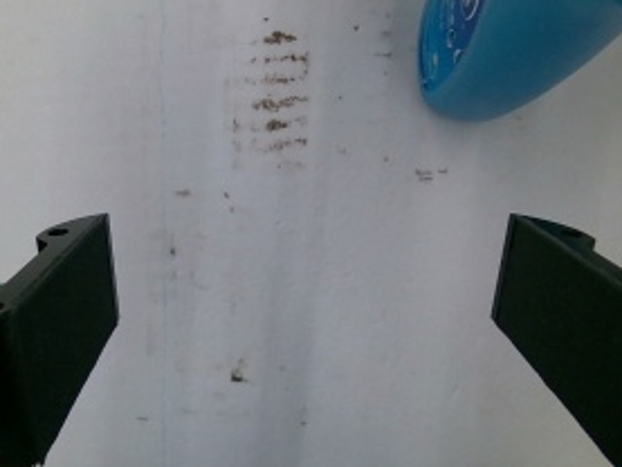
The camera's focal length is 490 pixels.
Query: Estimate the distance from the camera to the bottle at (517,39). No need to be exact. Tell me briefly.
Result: The bottle at (517,39) sits about 162 millimeters away.
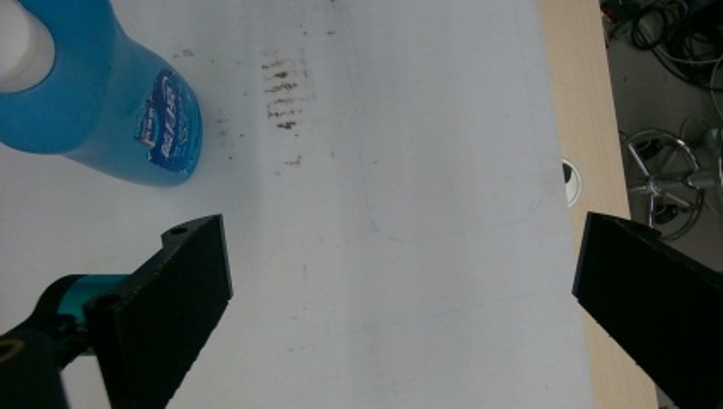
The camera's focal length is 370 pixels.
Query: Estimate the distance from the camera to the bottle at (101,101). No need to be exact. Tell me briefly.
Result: The bottle at (101,101) sits about 161 millimeters away.
